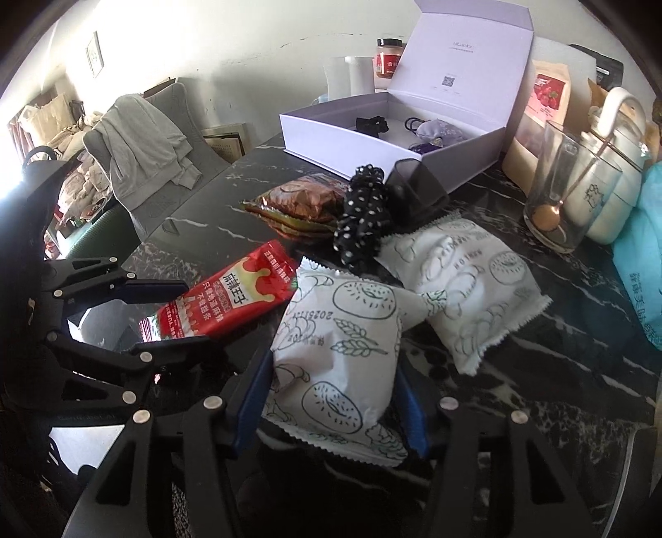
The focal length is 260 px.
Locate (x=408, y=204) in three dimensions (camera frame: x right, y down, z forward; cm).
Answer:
(5.5, -5.7, 16.6)

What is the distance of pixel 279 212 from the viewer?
6.71 inches

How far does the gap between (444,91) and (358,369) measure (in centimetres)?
42.8

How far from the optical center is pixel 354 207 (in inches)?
6.13

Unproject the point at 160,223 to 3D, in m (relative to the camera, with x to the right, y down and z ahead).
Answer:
(-0.569, -0.212, 0.700)

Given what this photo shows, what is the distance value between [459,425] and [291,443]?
93mm

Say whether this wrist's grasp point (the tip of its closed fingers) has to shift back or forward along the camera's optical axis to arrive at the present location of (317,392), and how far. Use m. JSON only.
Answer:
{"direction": "back", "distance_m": 0.035}

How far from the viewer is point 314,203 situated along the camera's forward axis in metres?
0.168

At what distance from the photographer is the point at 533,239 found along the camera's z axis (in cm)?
18.9

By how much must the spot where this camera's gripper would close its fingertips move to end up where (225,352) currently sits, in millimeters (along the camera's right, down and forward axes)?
(-70, 7, 25)

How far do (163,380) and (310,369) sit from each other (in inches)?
4.84

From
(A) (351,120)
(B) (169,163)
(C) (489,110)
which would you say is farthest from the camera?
(B) (169,163)

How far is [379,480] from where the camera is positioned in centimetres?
10.1

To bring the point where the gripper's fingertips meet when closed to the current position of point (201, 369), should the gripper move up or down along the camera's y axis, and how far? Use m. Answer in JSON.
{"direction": "down", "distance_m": 0.019}

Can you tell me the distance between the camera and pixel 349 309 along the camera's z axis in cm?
10.5

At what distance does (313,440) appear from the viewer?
9.4 centimetres

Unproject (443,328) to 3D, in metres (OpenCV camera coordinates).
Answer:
(0.059, 0.022, 0.122)

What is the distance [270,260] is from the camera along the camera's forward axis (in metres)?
0.184

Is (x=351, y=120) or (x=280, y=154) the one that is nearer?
(x=280, y=154)

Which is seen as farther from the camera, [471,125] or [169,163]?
[169,163]

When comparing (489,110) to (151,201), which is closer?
(489,110)

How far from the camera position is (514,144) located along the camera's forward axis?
0.227 m

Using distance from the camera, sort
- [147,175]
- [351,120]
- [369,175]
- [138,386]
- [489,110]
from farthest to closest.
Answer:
[147,175]
[351,120]
[489,110]
[369,175]
[138,386]

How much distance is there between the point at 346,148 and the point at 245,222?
4.97 inches

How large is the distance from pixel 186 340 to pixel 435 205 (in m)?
0.187

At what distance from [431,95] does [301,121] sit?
0.233 metres

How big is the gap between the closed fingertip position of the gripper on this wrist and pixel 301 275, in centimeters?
4.5
